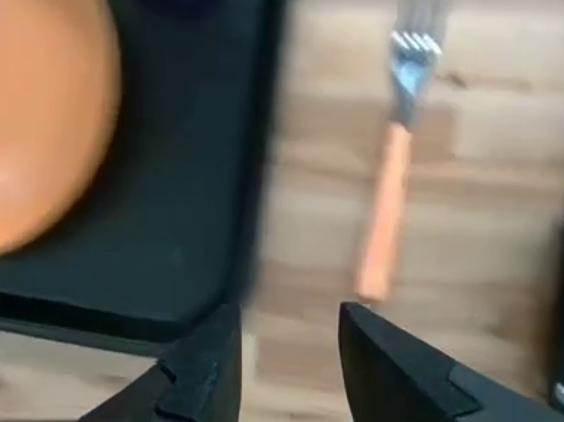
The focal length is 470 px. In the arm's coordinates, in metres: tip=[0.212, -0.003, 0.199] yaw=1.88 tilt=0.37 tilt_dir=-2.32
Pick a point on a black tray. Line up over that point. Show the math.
Black tray: at (140, 264)
Going straight down, the gripper lands at: (325, 257)
Error right in the image ≈ -0.128 m
Error up in the image ≈ -0.006 m
Image right, in the arm's axes = (cos(yaw), sin(yaw)) = (cos(1.88), sin(1.88)) = (-0.304, 0.953)
Image up, in the arm's axes = (-sin(yaw), cos(yaw)) = (-0.953, -0.304)
Move = error right × image right + error up × image up = -0.128 × (-0.304, 0.953) + (-0.006) × (-0.953, -0.304) = (0.045, -0.120) m
Target = tip + move = (0.212, -0.003) + (0.045, -0.120) = (0.257, -0.123) m
Distance to move = √(0.045² + (-0.120)²) = 0.128 m
Lined up to begin with (within 0.02 m)? 0.128 ≥ 0.02, so no
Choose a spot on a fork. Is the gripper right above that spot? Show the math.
Fork: at (418, 29)
Going straight down, the gripper lands at: (325, 257)
Error right in the image ≈ 0.060 m
Error up in the image ≈ 0.148 m
Image right, in the arm's axes = (cos(yaw), sin(yaw)) = (cos(1.88), sin(1.88)) = (-0.304, 0.953)
Image up, in the arm's axes = (-sin(yaw), cos(yaw)) = (-0.953, -0.304)
Move = error right × image right + error up × image up = 0.060 × (-0.304, 0.953) + 0.148 × (-0.953, -0.304) = (-0.159, 0.012) m
Target = tip + move = (0.212, -0.003) + (-0.159, 0.012) = (0.053, 0.009) m
Distance to move = √((-0.159)² + 0.012²) = 0.159 m
Lined up (within 0.02 m)? 0.159 ≥ 0.02, so no
